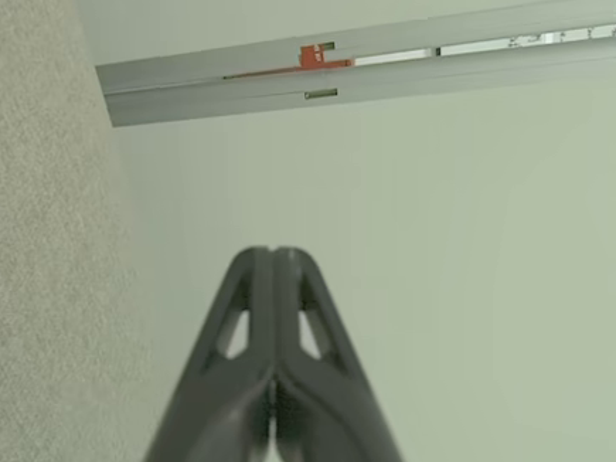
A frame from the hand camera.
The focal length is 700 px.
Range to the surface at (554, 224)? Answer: 81.7 cm
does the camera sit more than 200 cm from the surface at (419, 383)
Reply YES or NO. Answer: NO
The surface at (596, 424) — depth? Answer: 97.3 cm
